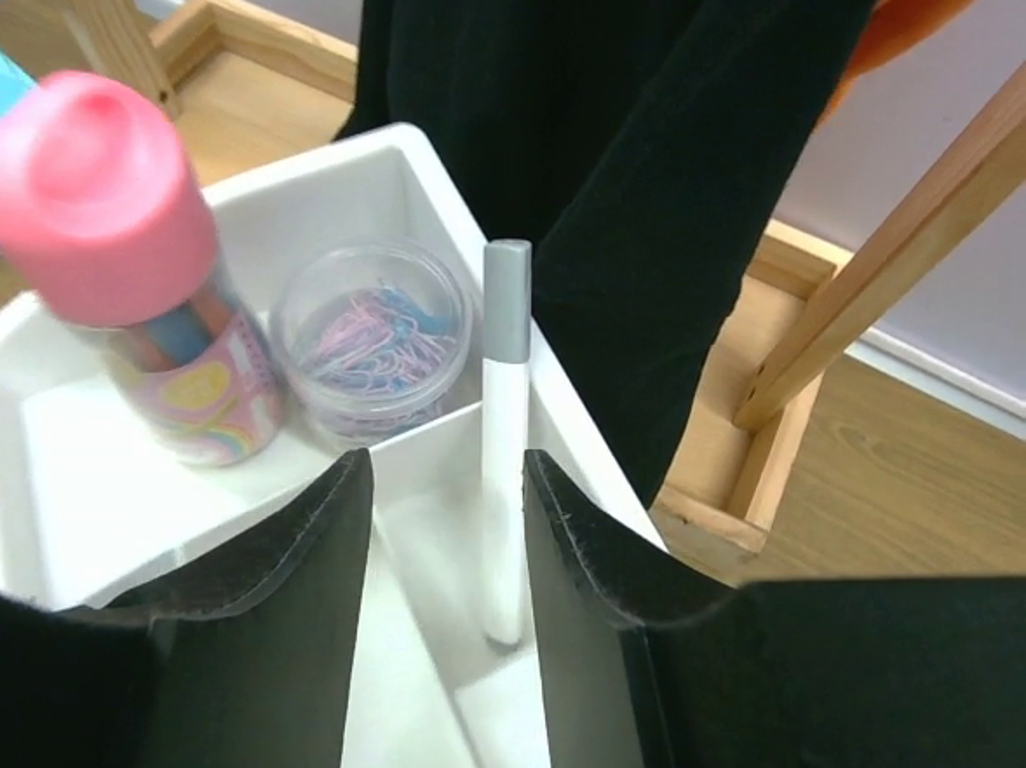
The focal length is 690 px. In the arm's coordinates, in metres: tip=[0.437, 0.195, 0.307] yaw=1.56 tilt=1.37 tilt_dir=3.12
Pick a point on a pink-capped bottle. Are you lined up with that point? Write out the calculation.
Pink-capped bottle: pixel (79, 185)
Going straight down, the gripper lands at: (444, 558)
Offset right in the picture ≈ -0.068 m
Offset up in the picture ≈ 0.038 m
Picture right, in the arm's axes = (cos(yaw), sin(yaw)) = (cos(1.56), sin(1.56)) = (0.011, 1.000)
Picture up, in the arm's axes = (-sin(yaw), cos(yaw)) = (-1.000, 0.011)
Move = offset right × picture right + offset up × picture up = -0.068 × (0.011, 1.000) + 0.038 × (-1.000, 0.011) = (-0.039, -0.068) m
Target = tip + move = (0.437, 0.195) + (-0.039, -0.068) = (0.398, 0.127) m
Distance to move = √((-0.039)² + (-0.068)²) = 0.078 m
Lined up (within 0.02 m)? 0.078 ≥ 0.02, so no
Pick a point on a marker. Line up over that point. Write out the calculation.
Marker: pixel (506, 406)
Going straight down, the gripper lands at: (444, 558)
Offset right in the picture ≈ 0.016 m
Offset up in the picture ≈ 0.025 m
Picture right, in the arm's axes = (cos(yaw), sin(yaw)) = (cos(1.56), sin(1.56)) = (0.011, 1.000)
Picture up, in the arm's axes = (-sin(yaw), cos(yaw)) = (-1.000, 0.011)
Move = offset right × picture right + offset up × picture up = 0.016 × (0.011, 1.000) + 0.025 × (-1.000, 0.011) = (-0.025, 0.016) m
Target = tip + move = (0.437, 0.195) + (-0.025, 0.016) = (0.412, 0.211) m
Distance to move = √((-0.025)² + 0.016²) = 0.030 m
Already lined up (within 0.02 m)? 0.030 ≥ 0.02, so no
